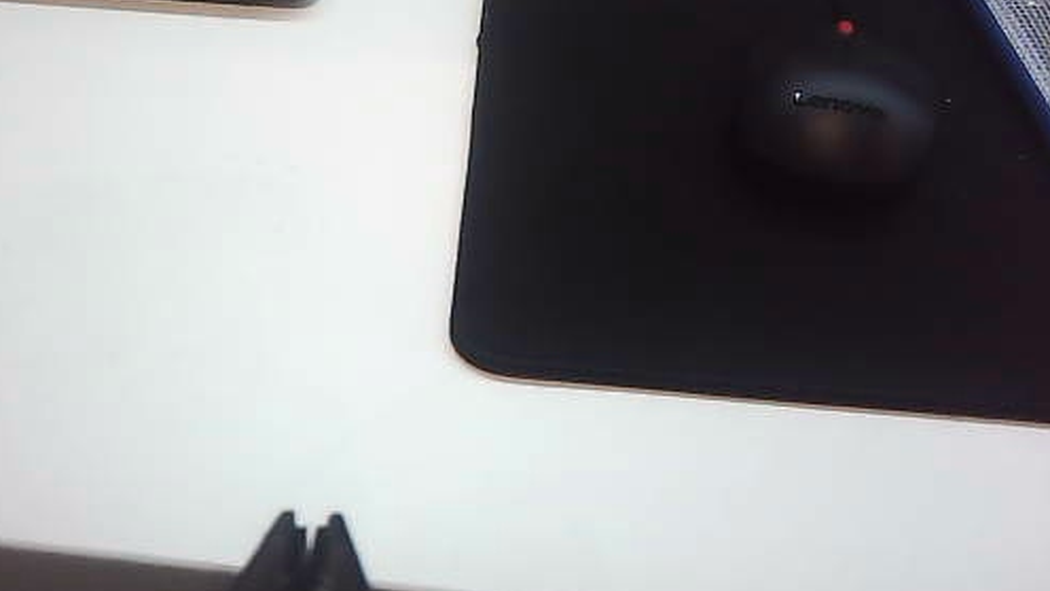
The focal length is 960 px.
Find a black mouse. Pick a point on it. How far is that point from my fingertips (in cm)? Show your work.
Where the fingertips would meet: at (313, 554), depth ≈ 9.6 cm
Black mouse: at (837, 109), depth ≈ 29.5 cm
Forward = object depth - fingertip depth = 29.5 - 9.6 = 19.9 cm
Right of the fingertips ≈ 14.1 cm
Down from the fingertips ≈ -5.9 cm
Total distance = √(forward² + right² + down²) = √(19.9² + 14.1² + (-5.9)²) = 25.1 cm
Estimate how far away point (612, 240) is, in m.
0.292
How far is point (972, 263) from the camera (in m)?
0.283
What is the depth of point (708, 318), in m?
0.267
